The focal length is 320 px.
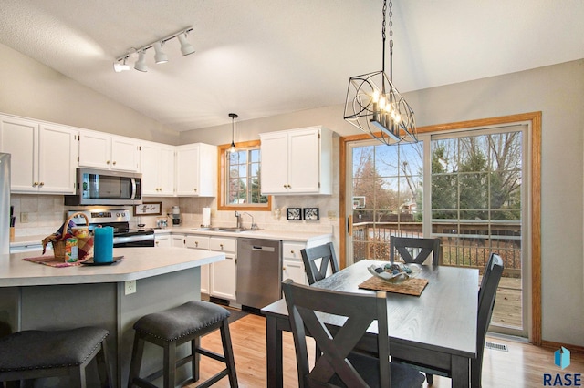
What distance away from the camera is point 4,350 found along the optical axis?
4.75 feet

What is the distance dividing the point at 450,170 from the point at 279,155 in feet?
6.24

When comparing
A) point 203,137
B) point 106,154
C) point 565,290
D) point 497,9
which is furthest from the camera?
point 203,137

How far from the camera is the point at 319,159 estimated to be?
3.68 meters

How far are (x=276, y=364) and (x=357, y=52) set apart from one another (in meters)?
2.59

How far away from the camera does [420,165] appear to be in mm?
3459

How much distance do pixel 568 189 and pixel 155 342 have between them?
3355 millimetres

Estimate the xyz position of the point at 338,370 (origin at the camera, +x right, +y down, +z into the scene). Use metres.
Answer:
(0.18, 0.68, 1.24)

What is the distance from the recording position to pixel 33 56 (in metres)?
3.62

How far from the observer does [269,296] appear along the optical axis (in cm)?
359

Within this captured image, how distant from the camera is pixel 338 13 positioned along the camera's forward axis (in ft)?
8.16

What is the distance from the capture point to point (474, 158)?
3.23 metres

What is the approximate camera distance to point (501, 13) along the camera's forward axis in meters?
2.32

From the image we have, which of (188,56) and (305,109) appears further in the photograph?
(305,109)

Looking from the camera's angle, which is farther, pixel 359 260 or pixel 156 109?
pixel 156 109

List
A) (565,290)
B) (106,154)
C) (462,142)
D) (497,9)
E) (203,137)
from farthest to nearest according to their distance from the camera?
1. (203,137)
2. (106,154)
3. (462,142)
4. (565,290)
5. (497,9)

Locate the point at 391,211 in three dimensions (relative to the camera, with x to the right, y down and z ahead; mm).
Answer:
(1107, 197, 3586)

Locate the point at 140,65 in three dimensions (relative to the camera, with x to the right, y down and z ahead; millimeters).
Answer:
(-1468, -1248, 3129)

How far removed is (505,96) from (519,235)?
1311 mm

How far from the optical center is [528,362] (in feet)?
8.39

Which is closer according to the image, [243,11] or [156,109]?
[243,11]

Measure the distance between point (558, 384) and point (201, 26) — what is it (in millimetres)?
3912

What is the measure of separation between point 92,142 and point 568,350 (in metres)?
5.27
